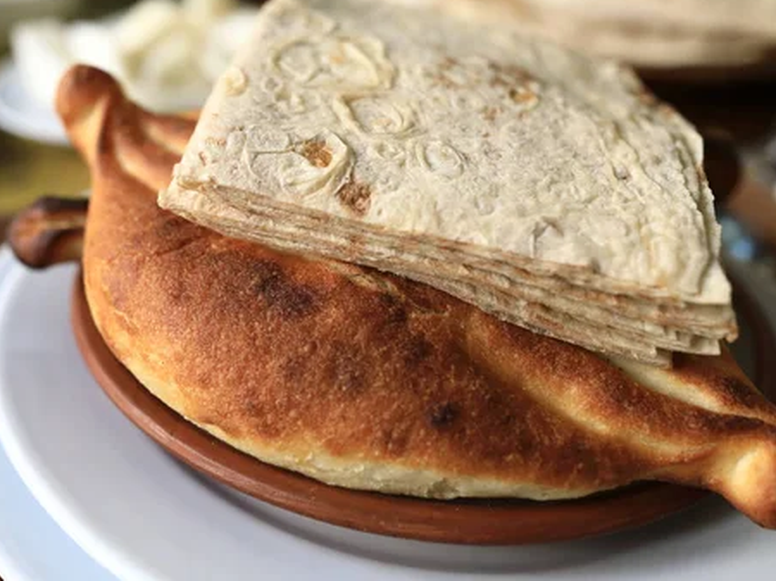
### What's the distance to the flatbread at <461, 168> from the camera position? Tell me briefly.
The z-distance from the camera to the flatbread at <461, 168> is 37.7 centimeters.

